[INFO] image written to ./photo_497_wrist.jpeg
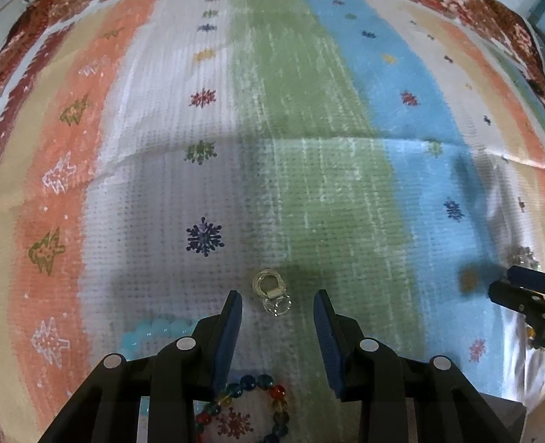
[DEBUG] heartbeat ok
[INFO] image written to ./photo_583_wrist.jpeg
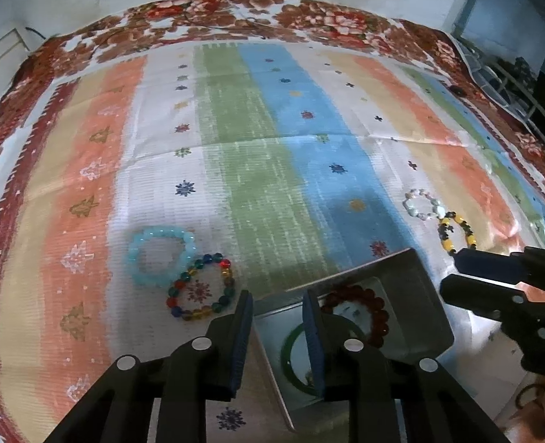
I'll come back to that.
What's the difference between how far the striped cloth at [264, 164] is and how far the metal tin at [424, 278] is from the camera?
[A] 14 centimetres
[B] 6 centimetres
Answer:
A
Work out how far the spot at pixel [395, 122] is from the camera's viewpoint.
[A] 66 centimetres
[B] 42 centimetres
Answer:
B
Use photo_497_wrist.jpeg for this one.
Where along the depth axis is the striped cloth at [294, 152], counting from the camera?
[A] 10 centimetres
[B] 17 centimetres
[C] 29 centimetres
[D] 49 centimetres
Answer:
B
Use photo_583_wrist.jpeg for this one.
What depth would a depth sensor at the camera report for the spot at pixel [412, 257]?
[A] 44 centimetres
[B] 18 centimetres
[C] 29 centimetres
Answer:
B
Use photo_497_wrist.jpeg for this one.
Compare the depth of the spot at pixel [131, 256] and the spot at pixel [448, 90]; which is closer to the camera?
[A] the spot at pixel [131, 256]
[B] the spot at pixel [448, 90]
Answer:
A
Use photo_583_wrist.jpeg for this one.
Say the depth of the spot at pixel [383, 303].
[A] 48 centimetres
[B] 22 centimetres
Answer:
B
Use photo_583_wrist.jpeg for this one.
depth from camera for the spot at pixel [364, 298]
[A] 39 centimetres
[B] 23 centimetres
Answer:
B
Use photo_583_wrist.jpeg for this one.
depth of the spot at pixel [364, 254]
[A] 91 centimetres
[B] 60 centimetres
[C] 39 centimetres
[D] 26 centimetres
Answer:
D
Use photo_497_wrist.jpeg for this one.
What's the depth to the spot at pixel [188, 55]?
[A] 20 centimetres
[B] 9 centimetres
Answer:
A
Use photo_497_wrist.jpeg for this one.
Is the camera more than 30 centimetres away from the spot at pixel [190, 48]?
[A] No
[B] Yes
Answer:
A
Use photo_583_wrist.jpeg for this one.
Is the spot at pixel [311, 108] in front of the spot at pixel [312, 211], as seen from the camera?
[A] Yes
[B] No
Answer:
B
